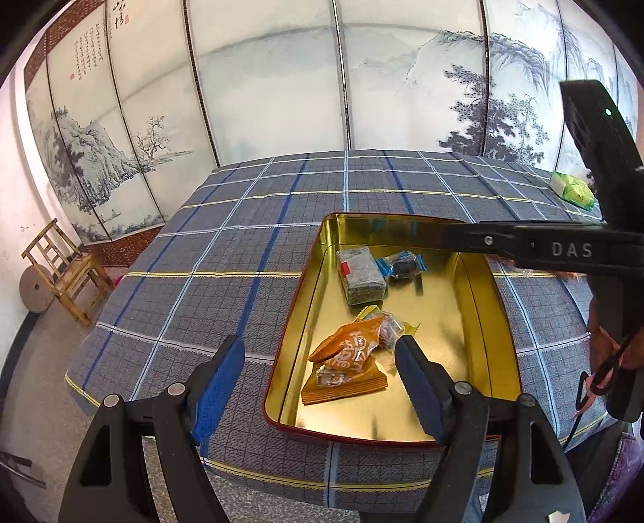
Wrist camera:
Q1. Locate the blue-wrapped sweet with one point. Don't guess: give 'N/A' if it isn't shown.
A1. x=403, y=265

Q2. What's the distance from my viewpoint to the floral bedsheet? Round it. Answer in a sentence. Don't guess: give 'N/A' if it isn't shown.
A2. N/A

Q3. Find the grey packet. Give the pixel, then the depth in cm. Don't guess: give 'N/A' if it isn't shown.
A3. x=359, y=277, 24 cm

